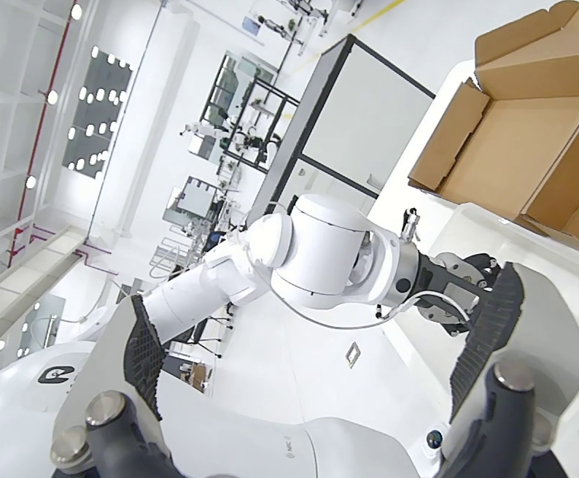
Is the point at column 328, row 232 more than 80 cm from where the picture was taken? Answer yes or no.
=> no
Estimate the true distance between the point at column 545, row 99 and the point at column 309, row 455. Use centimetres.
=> around 66.0 cm
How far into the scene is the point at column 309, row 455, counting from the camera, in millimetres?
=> around 456 mm
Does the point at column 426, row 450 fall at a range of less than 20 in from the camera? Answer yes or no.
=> no
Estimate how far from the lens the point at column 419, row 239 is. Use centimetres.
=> around 69.2 cm
